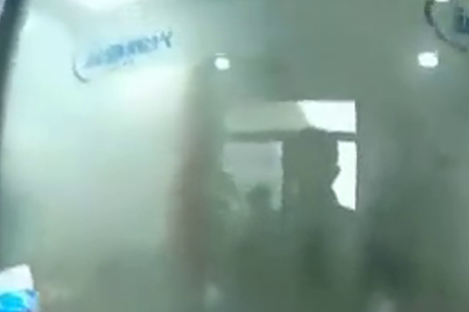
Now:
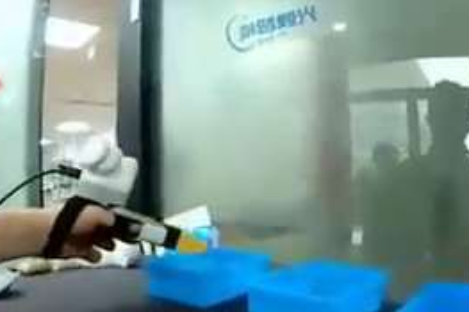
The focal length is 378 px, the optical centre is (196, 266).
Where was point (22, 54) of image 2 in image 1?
out of view
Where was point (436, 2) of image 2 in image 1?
[326, 30]
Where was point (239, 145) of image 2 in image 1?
[73, 192]
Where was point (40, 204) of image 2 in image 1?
out of view
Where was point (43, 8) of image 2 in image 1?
out of view
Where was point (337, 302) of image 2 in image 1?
out of view
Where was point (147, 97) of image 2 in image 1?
out of view
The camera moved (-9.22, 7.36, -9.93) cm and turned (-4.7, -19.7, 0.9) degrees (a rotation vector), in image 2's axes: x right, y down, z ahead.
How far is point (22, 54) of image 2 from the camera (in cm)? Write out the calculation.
In image 1: out of view, so can't triangulate
Depth ≈ 155.4 cm
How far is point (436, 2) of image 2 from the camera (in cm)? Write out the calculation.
In image 1: (326, 30)
Lens distortion: too large to triangulate
Depth ≈ 43.1 cm
